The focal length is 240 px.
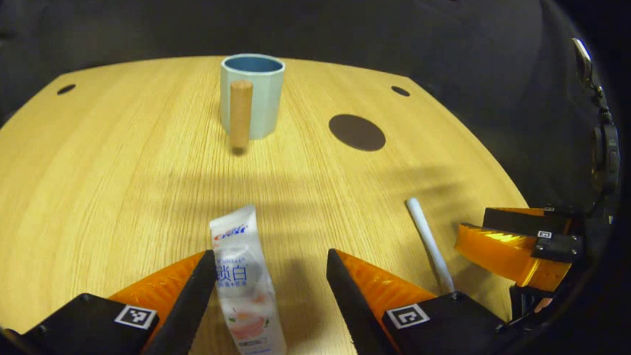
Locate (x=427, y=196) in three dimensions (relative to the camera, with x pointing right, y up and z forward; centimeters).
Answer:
(14.1, -2.7, 26.6)

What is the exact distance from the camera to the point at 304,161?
258 millimetres

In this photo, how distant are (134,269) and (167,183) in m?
0.10

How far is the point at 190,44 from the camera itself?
0.42 metres

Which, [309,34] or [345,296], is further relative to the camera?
[309,34]

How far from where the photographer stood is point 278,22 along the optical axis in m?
0.43

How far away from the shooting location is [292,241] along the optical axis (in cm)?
18.8

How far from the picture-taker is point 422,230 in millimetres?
220

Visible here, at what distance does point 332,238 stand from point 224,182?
0.386 ft

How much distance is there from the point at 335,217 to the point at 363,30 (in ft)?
1.81

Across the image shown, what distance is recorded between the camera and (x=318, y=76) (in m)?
0.44

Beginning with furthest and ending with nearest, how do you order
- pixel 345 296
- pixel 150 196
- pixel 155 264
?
pixel 150 196 > pixel 155 264 > pixel 345 296

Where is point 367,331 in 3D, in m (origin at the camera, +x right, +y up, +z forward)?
(0.027, -0.075, 0.078)

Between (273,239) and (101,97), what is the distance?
407mm

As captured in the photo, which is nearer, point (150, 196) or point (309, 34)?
point (150, 196)

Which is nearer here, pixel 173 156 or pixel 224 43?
pixel 173 156

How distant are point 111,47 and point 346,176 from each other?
2.150ft

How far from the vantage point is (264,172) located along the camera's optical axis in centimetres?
23.3

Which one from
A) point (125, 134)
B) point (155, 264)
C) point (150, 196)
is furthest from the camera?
point (125, 134)

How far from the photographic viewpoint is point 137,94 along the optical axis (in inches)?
10.95

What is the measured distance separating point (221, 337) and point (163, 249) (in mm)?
93

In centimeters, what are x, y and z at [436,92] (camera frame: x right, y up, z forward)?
(36.9, 26.8, 57.7)

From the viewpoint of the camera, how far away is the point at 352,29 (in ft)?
1.57
